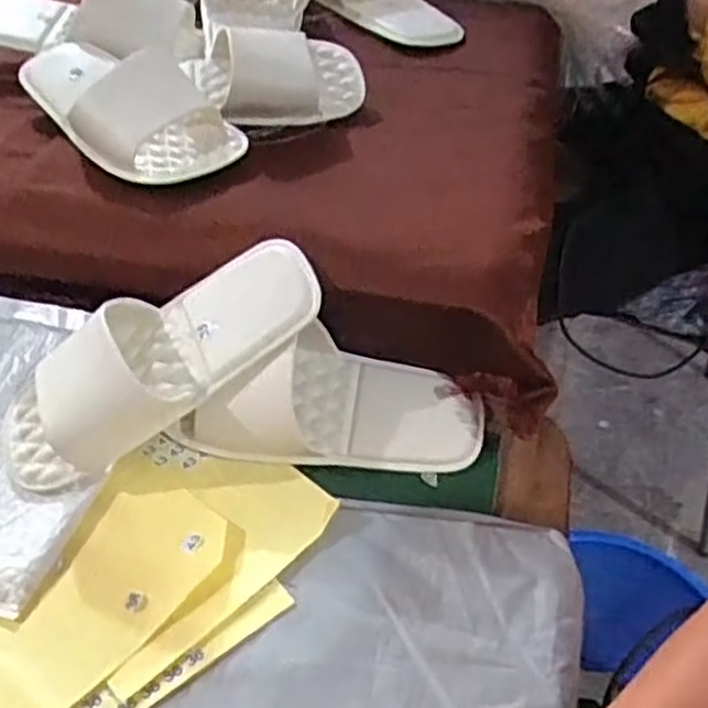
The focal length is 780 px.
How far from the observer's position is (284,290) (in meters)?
0.522

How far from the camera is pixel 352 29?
2.643ft

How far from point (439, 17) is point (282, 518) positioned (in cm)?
57.6

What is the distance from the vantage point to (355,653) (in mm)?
451

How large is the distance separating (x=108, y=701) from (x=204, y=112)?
0.433 meters

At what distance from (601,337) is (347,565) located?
3.910 feet

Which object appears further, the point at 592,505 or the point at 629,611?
the point at 592,505

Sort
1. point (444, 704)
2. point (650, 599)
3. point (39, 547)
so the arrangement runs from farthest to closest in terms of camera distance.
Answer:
point (650, 599)
point (39, 547)
point (444, 704)

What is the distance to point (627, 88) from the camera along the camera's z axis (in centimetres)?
101.1

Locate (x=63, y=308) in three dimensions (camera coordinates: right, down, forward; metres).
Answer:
(-0.222, -0.035, 0.601)

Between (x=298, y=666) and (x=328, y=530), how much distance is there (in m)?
0.088

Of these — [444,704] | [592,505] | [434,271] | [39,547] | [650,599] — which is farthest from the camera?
[592,505]

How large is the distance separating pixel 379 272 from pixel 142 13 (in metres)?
0.405

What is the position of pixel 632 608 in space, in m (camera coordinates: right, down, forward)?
(0.348, 0.318, 0.981)

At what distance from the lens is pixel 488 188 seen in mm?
629

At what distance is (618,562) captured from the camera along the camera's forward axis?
0.967 meters

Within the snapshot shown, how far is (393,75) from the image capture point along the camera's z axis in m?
0.738

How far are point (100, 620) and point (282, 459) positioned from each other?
0.490 ft

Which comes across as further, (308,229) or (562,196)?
(562,196)

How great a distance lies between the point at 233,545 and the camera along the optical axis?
0.495 m

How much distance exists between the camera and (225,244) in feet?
1.856

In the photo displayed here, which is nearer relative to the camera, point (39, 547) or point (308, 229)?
point (39, 547)

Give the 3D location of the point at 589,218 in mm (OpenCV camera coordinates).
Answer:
(307, -176, 1011)
